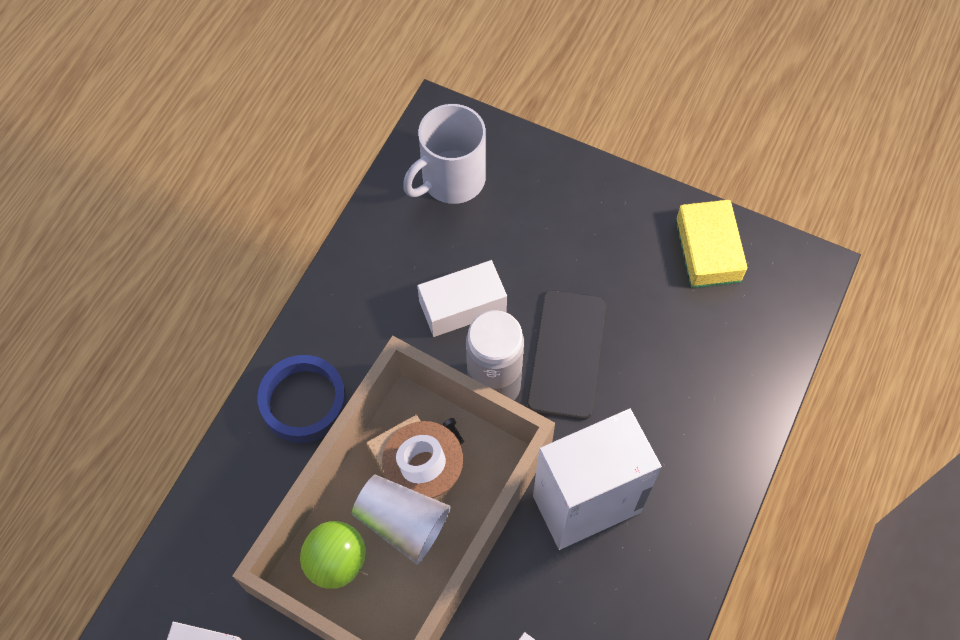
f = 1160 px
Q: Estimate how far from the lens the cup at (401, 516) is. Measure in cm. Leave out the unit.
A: 116.0
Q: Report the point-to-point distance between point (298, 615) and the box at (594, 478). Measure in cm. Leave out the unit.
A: 31.9
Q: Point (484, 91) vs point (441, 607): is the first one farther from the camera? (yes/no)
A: Yes
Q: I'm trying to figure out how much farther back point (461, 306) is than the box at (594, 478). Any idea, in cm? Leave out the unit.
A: 21.0
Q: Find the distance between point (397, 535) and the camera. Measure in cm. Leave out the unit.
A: 116.1
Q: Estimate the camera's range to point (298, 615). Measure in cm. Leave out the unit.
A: 112.6
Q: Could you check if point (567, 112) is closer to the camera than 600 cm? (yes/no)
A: Yes
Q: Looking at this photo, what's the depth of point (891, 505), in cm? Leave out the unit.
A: 208.9
